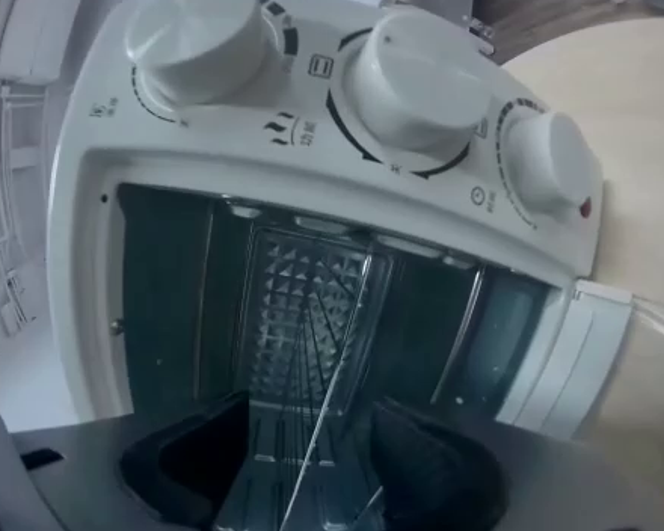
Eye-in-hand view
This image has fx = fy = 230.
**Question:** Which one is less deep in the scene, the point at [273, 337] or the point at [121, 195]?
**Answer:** point at [121, 195]

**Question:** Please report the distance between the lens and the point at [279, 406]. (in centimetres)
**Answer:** 33.9

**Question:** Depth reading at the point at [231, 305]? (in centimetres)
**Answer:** 29.2

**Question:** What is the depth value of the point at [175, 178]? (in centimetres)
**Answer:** 6.2

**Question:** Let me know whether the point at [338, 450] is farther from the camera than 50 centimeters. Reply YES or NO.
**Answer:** NO

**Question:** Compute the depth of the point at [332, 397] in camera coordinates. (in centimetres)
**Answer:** 34.5

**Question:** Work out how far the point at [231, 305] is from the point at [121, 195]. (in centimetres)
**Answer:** 25.3

